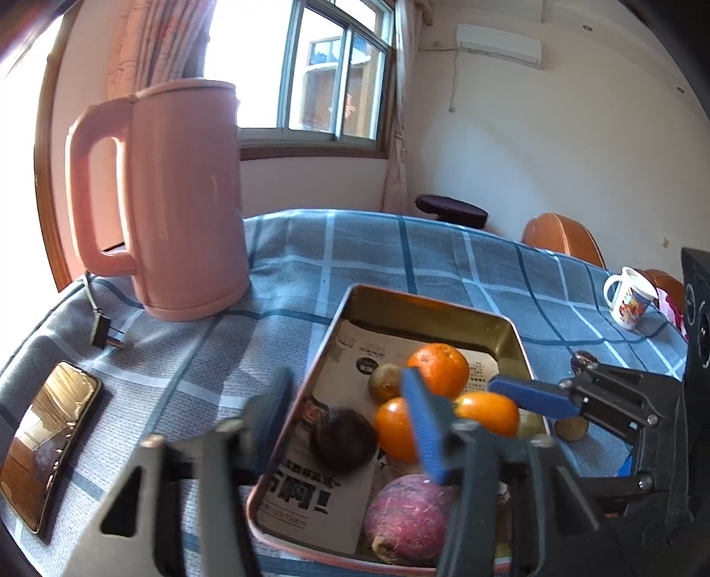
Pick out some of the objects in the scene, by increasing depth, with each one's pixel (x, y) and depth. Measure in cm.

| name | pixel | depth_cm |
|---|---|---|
| newspaper | [304, 503] | 11.2 |
| dark brown round fruit | [344, 440] | 12.8 |
| orange fruit | [396, 437] | 13.5 |
| orange fruit | [444, 369] | 17.2 |
| pink electric kettle | [184, 254] | 21.6 |
| metal tray | [380, 310] | 23.8 |
| brown leather chair | [558, 233] | 111.8 |
| dark purple stool | [447, 209] | 184.5 |

